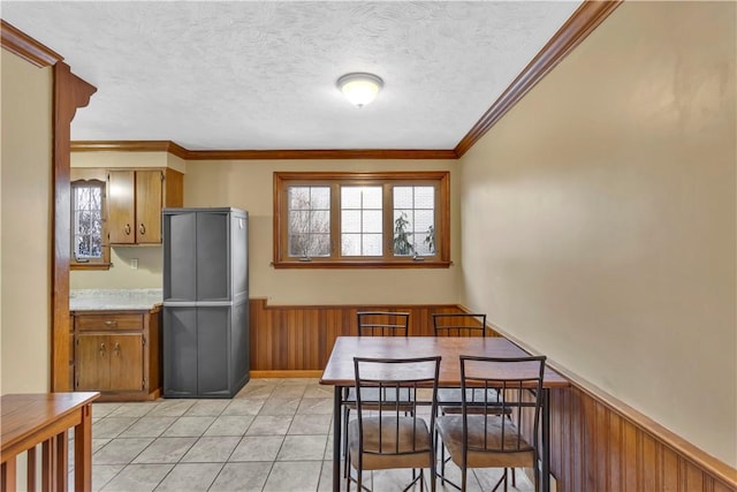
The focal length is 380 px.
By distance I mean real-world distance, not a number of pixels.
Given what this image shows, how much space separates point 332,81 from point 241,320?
8.96ft

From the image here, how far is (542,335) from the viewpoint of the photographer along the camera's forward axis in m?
2.29

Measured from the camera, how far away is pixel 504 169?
2.93 meters

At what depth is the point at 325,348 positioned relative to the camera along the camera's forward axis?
4375mm

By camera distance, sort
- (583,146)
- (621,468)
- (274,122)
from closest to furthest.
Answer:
1. (621,468)
2. (583,146)
3. (274,122)

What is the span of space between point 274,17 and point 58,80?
1504mm

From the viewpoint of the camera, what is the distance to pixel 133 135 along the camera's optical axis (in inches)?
148

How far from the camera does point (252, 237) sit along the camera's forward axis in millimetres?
4410

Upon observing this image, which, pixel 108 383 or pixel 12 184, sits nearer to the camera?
pixel 12 184

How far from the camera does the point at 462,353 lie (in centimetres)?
254

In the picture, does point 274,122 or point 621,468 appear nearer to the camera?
point 621,468

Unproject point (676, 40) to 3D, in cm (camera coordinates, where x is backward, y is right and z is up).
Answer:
(-128, 105, 70)

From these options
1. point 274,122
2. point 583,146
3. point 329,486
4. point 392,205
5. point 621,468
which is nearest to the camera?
point 621,468

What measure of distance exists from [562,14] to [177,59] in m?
2.12

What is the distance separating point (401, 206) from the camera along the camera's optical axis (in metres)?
4.49

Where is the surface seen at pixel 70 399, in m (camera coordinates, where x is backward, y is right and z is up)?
(-1.81, -1.43, -0.74)

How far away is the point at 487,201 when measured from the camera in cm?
338

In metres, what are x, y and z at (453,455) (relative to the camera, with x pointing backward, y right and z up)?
(-1.91, 0.43, -1.06)

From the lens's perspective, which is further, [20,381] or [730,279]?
[20,381]

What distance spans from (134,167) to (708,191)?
181 inches

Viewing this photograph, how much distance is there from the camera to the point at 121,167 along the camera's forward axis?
401cm

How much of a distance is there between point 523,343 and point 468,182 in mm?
2006

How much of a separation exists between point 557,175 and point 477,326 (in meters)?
2.01
